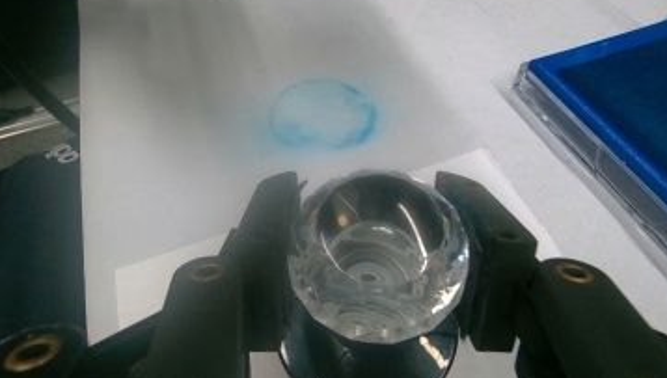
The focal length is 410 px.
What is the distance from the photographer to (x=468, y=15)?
0.733 feet

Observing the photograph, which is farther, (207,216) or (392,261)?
(207,216)

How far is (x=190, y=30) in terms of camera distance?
0.223 m

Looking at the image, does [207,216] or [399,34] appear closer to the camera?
[207,216]

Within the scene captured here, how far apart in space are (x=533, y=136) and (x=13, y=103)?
1.476m

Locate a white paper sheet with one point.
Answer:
[170, 280]

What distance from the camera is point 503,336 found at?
0.077m

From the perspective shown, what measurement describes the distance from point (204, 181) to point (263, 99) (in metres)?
0.051

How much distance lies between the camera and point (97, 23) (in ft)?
0.757

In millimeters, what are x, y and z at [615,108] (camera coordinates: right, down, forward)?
(112, -32, 160)

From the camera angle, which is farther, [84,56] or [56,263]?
[84,56]

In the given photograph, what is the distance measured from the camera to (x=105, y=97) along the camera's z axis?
195 millimetres

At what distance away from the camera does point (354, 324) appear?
69 mm

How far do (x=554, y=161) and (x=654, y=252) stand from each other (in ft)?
0.155

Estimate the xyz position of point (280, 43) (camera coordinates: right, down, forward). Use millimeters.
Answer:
(-28, -76, 214)

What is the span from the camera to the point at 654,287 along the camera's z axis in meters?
0.133

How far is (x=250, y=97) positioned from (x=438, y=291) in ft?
0.481

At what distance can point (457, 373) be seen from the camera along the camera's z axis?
0.120m
